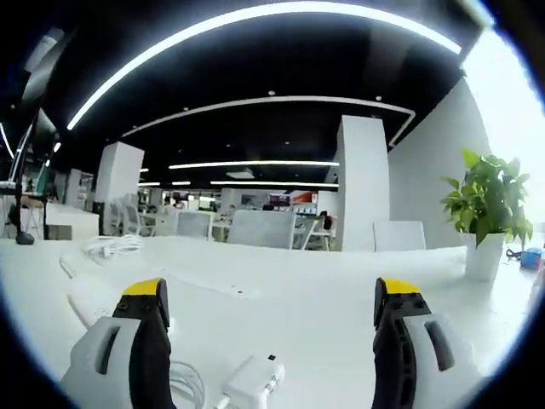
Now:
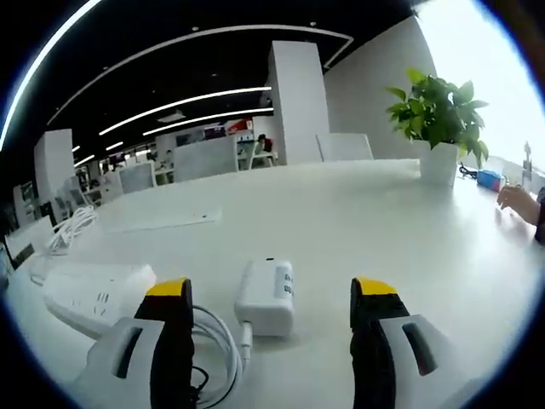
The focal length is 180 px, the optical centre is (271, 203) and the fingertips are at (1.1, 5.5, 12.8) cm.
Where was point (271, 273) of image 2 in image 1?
[264, 370]
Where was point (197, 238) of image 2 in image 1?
[226, 310]
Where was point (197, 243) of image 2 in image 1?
[223, 315]
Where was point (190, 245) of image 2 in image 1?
[216, 315]
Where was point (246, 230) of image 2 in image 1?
[271, 319]
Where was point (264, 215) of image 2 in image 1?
[294, 307]
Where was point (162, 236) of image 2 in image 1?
[195, 295]
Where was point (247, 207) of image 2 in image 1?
[282, 294]
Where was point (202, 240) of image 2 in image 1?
[228, 314]
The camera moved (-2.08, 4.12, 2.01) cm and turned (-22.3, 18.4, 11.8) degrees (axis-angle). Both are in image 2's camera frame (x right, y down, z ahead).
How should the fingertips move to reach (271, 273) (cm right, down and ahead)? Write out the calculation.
In image 1: (264, 370)
Lens distortion: too large to triangulate
Depth ~ 11.1 cm
Right of the camera ~ 0.0 cm
Down from the camera ~ 4.6 cm
Offset = (right, down, depth) - fingertips = (0.0, 4.6, 11.1) - (1.1, 5.5, 12.8) = (-1.1, -0.9, -1.7) cm
Would closing now pinch that exact spot? yes
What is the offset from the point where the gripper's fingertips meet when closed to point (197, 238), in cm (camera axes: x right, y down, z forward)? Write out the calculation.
In image 1: (226, 310)
Lens distortion: too large to triangulate
Depth ~ 25.3 cm
Right of the camera ~ -11.0 cm
Down from the camera ~ 5.3 cm
Offset = (right, down, depth) - fingertips = (-11.0, 5.3, 25.3) - (1.1, 5.5, 12.8) = (-12.1, -0.2, 12.5) cm
Would closing now pinch that exact spot? no
